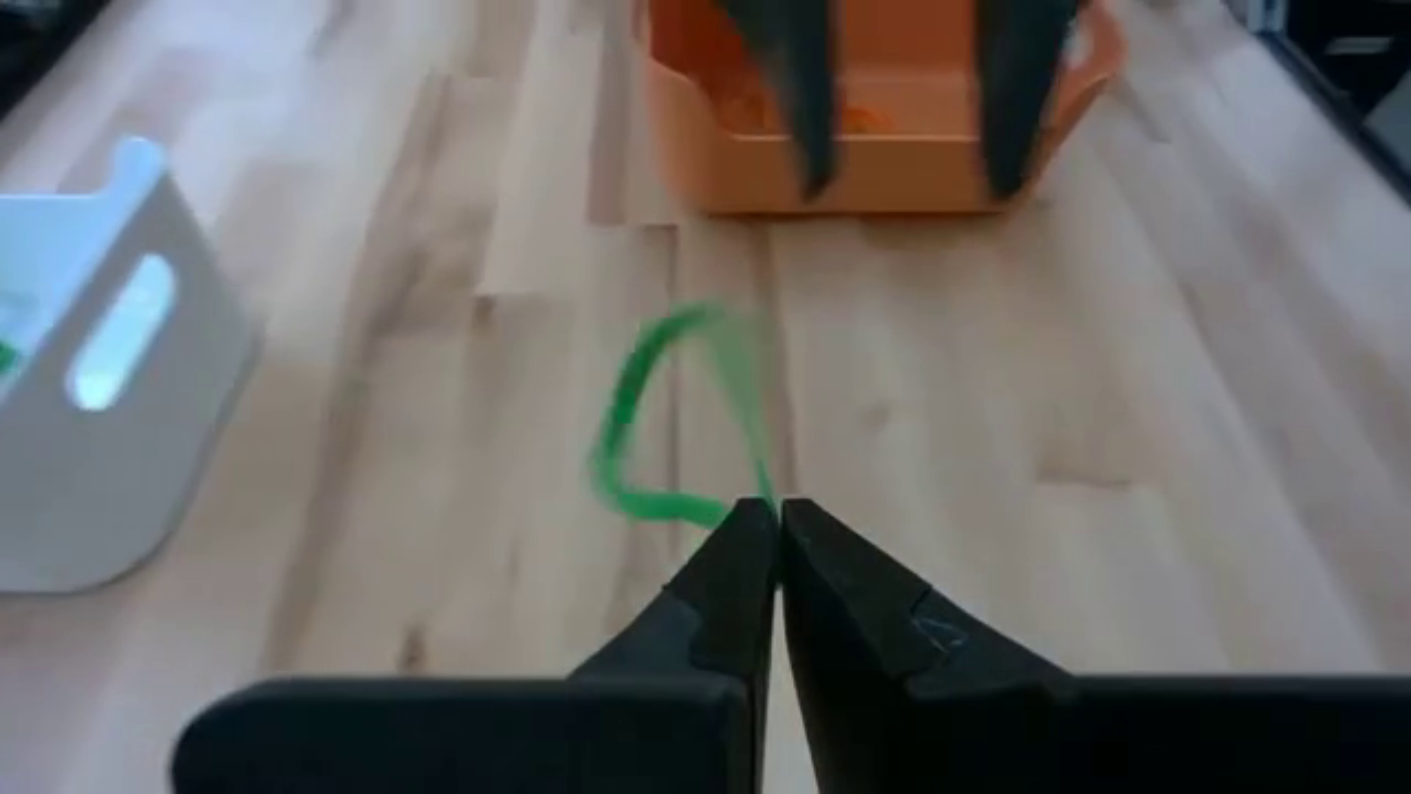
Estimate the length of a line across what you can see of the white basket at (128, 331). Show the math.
Real size ≈ 14.4 cm
Edges: (127, 142), (127, 570)
Size in pixels = 570 − 142 = 428 px
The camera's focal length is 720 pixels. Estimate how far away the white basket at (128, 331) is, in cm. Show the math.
Depth = focal length × real size ÷ size in pixels = 720 × 14.4 ÷ 428 = 24.2 cm
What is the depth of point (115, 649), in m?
0.22
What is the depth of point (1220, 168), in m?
0.37
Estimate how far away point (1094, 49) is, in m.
0.30
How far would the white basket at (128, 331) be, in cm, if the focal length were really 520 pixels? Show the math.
Depth = focal length × real size ÷ size in pixels = 520 × 14.4 ÷ 428 = 17.5 cm
